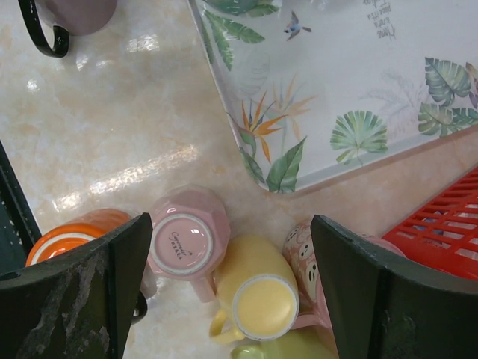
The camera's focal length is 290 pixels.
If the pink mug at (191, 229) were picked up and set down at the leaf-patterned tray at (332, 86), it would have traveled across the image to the right.
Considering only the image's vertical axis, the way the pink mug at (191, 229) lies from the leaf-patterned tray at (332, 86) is down.
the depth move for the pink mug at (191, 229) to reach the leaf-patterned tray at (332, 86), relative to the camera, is farther
